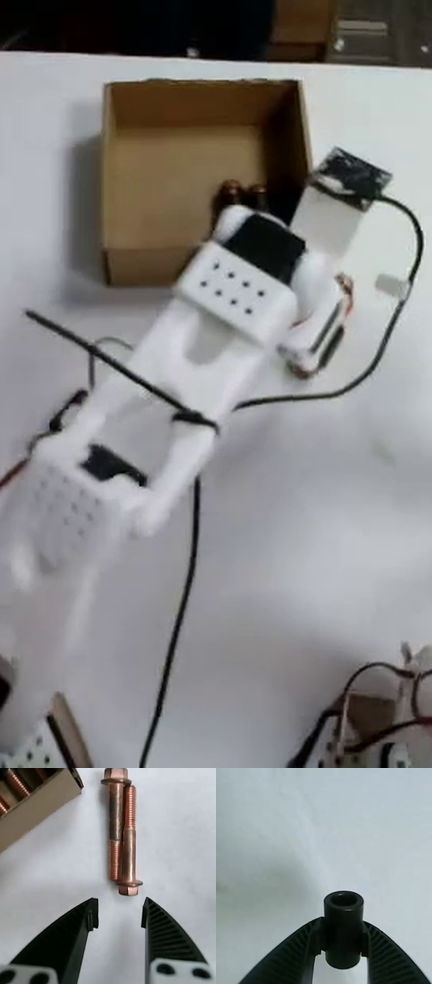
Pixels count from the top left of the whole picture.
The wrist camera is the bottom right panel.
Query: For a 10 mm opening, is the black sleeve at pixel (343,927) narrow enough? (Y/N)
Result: N.
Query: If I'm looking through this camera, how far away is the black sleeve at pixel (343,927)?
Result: 119 mm.
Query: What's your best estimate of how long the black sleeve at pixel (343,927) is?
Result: 44 mm.
